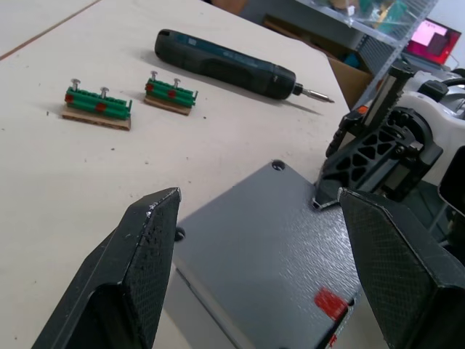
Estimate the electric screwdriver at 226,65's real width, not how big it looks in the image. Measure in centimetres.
Around 3.6 cm across.
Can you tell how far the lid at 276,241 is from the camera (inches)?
4.9 in, roughly.
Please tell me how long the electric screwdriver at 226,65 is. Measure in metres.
around 0.238 m
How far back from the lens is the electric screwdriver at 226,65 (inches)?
I'd estimate 12.9 in.
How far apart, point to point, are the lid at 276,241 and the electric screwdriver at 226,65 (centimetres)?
Just about 25.6 cm.
